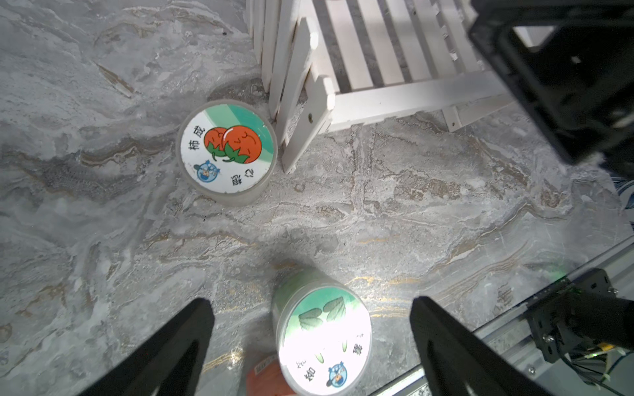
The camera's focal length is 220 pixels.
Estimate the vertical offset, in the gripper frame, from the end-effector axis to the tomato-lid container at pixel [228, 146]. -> up by 1.2 inches
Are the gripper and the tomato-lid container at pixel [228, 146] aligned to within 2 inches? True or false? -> false
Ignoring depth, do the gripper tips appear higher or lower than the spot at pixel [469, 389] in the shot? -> higher
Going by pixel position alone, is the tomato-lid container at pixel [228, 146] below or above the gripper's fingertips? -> above
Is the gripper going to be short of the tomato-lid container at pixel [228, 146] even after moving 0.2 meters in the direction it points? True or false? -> false
